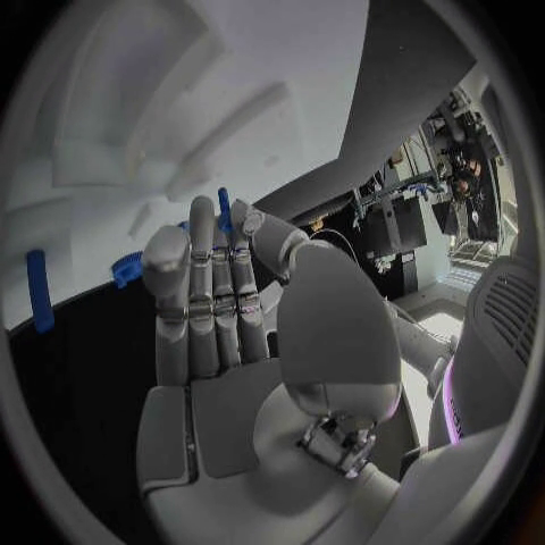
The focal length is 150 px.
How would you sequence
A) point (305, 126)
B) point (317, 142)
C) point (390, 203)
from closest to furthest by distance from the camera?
1. point (305, 126)
2. point (317, 142)
3. point (390, 203)

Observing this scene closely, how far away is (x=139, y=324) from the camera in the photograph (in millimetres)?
436

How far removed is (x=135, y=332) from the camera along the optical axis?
432mm

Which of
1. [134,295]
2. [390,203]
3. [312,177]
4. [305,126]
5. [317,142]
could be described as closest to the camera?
[305,126]

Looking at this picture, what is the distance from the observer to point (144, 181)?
0.076 meters

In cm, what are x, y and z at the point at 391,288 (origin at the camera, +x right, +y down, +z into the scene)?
(242.5, 27.8, 242.1)

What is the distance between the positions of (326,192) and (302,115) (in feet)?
1.176

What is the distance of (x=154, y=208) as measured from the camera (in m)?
0.110

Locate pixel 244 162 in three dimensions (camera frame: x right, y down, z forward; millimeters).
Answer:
(-20, -75, 118)

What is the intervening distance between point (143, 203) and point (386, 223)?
1.211m

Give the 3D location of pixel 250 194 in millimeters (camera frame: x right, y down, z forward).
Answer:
(-24, -84, 198)

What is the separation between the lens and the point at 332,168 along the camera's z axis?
22.7cm

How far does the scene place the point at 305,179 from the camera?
0.241m

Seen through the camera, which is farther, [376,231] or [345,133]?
[376,231]

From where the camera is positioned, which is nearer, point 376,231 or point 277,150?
point 277,150

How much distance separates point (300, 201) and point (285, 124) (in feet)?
1.061

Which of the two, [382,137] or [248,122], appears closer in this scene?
[248,122]

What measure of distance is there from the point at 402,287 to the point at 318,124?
352.1 centimetres

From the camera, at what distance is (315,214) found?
50.39 inches

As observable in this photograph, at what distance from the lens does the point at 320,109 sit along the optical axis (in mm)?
84

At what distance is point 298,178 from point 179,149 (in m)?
0.190

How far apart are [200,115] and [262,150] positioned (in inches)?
2.53

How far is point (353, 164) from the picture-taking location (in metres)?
0.234
